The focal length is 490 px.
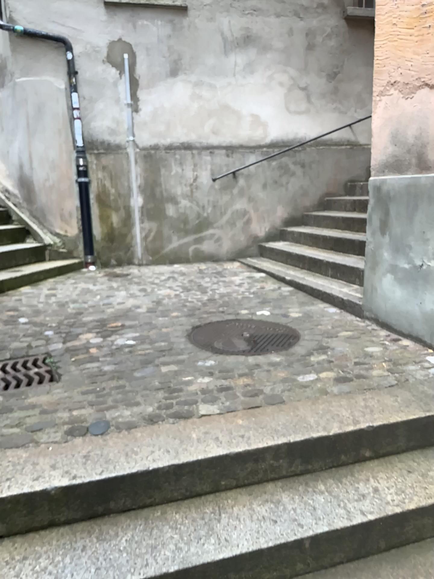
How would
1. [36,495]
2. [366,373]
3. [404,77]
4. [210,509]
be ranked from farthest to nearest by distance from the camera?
[404,77]
[366,373]
[210,509]
[36,495]

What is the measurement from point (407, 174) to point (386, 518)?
195cm

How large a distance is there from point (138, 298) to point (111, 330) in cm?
82

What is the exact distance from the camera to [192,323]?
3.43 metres

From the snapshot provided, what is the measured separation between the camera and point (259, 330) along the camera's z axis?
324 cm

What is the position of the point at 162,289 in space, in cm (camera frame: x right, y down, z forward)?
(-48, 6, 440)

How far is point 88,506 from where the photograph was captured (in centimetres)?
165

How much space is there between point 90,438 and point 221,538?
0.64 meters

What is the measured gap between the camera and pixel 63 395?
230cm

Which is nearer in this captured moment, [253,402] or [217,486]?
[217,486]

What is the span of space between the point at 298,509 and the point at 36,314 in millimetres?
2652

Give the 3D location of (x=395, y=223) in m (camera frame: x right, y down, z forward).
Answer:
(1.09, -0.36, 2.97)

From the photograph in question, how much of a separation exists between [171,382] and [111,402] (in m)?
0.35

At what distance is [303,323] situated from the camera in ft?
11.0

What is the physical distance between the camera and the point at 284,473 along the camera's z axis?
1.86 meters

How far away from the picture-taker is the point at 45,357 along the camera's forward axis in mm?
2861

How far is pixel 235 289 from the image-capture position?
4336mm

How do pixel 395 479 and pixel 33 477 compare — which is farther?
pixel 395 479

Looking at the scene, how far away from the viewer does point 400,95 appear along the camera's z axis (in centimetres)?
284

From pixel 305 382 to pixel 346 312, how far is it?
1303 mm

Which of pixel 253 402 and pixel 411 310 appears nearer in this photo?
pixel 253 402

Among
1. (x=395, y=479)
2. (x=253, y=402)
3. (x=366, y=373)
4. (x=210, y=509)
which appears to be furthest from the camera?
(x=366, y=373)

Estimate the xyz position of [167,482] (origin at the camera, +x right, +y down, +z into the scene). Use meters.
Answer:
(-0.17, 0.70, 1.73)
